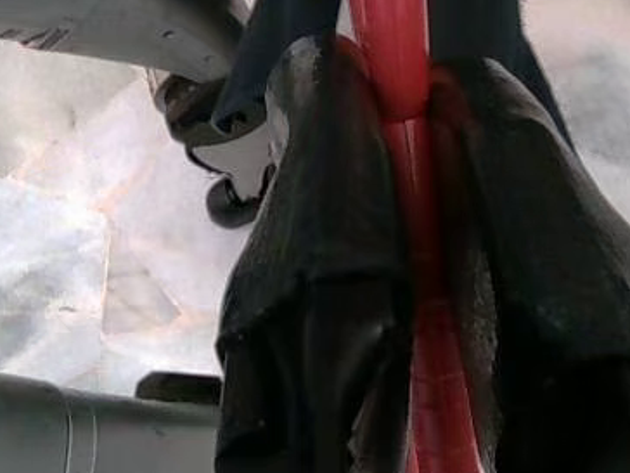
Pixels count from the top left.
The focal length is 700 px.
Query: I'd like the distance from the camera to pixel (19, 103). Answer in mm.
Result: approx. 1021 mm
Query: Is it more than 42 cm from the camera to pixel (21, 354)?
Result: yes
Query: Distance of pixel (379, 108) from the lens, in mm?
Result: approx. 81 mm
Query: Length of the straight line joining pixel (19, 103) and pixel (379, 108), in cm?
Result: approx. 105.0 cm
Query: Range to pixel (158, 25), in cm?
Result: approx. 39.3 cm
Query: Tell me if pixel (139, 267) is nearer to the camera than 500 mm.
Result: no
